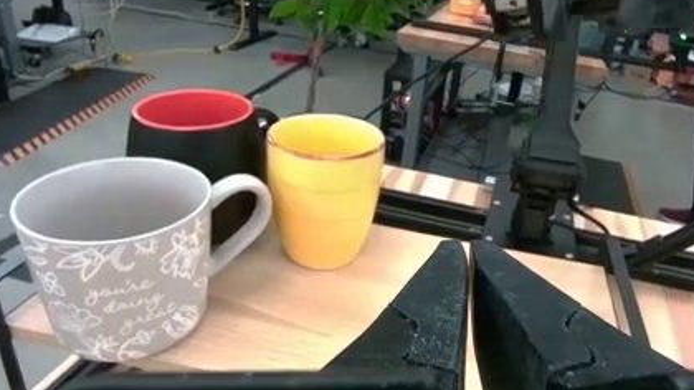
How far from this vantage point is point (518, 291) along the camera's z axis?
78 mm

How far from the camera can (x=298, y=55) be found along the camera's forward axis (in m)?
4.842

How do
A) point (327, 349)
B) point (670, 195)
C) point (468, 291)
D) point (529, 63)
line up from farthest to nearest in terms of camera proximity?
point (670, 195) → point (529, 63) → point (327, 349) → point (468, 291)

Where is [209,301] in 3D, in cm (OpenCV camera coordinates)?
(-9.7, 7.6, 40.1)

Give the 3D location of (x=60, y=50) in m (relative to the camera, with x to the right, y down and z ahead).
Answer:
(-2.229, -1.141, 4.453)

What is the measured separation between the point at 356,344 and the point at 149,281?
10.93 inches

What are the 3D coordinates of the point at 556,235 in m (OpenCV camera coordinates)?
(0.280, 0.055, 0.691)

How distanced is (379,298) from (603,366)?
362 millimetres

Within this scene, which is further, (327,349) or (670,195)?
(670,195)

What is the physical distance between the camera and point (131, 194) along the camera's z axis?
14.75 inches

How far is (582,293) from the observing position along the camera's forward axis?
433 mm

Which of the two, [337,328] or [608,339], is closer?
[608,339]

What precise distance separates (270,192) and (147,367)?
13.4 centimetres

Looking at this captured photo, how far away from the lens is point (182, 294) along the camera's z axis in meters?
0.341

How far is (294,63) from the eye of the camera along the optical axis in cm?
464.7

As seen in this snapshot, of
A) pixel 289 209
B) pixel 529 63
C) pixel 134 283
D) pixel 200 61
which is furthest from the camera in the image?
pixel 200 61

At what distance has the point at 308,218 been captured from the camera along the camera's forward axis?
414 mm

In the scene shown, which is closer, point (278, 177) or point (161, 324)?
point (161, 324)

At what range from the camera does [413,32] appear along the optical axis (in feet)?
7.498

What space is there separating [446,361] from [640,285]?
29.53 inches

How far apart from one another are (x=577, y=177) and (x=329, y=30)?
14.01 inches

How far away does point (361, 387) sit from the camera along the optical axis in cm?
3.5

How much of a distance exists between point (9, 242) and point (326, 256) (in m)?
2.250
